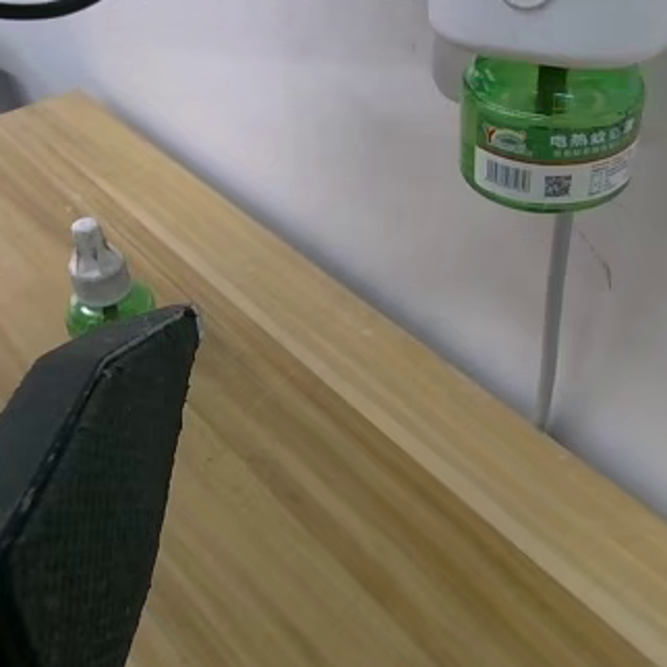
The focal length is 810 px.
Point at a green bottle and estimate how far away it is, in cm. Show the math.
Location: (547, 129)
Opposite edges: (462, 132), (634, 142)
Apparent size = sqrt((634 - 462)^2 + (142 - 132)^2) = 172 px
Actual size ≈ 4.3 cm
Distance = focal length * actual size / apparent size = 810 * 4.3 / 172 = 20.2 cm
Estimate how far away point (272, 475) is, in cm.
35.2
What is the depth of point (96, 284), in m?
0.399
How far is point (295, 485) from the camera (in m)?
0.348
